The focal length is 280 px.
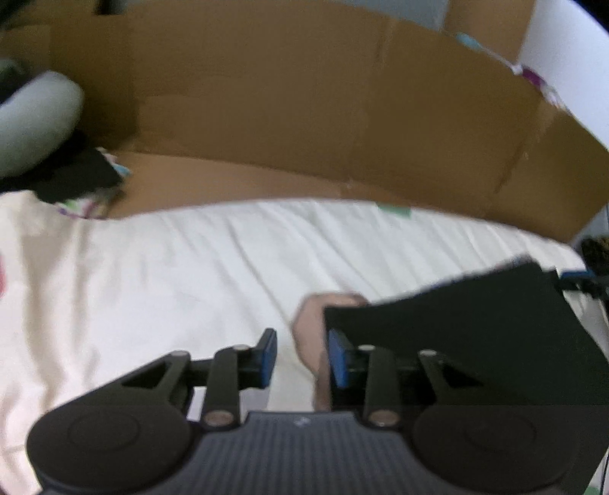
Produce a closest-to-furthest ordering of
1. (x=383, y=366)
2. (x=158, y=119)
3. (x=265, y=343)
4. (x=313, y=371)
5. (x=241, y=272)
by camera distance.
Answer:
(x=383, y=366)
(x=265, y=343)
(x=313, y=371)
(x=241, y=272)
(x=158, y=119)

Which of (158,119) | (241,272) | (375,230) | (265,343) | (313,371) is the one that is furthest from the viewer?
(158,119)

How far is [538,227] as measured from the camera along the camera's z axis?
0.347m

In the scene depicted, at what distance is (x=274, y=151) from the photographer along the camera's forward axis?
34.0cm

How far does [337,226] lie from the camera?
247mm

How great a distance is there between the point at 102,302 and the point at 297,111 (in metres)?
0.285

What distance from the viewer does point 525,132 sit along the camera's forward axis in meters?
0.238

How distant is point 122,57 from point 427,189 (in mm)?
450

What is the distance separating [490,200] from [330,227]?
0.278m

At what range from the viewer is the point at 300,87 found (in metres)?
0.273

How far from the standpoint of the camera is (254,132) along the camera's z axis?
322 mm

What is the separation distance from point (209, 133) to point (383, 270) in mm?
280

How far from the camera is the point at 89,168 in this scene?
0.786 feet

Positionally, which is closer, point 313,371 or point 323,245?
point 313,371

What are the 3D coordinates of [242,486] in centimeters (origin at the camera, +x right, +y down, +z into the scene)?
(-1.1, 3.8, 3.6)

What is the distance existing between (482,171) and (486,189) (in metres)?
0.034

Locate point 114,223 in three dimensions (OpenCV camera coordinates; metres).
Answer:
(-0.171, -0.038, 0.208)

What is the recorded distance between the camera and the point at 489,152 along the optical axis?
281 millimetres

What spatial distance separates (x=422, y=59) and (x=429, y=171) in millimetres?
149

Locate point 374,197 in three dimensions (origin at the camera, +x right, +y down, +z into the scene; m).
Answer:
(0.090, -0.087, 0.338)

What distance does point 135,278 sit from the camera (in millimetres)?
178

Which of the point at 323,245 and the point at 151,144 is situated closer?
the point at 323,245

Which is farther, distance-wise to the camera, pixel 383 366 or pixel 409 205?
pixel 409 205
